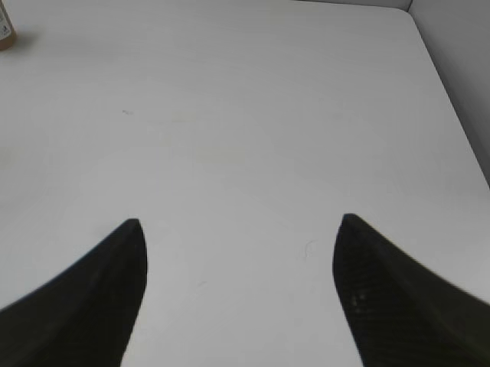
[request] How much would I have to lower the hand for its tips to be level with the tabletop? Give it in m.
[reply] approx. 0.20 meters
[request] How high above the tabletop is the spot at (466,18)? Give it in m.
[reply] approx. 0.06 meters
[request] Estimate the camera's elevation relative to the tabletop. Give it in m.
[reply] approx. 0.31 meters
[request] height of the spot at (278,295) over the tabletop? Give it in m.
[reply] approx. 0.00 meters
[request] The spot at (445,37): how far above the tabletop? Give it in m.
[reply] approx. 0.02 meters
